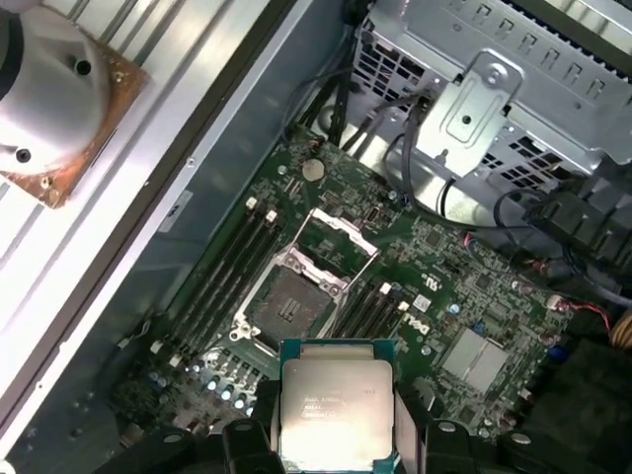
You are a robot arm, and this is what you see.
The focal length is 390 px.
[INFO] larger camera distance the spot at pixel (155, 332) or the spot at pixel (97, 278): The spot at pixel (155, 332).
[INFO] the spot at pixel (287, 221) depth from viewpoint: 34.9 cm.
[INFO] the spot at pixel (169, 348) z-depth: 33.5 cm.
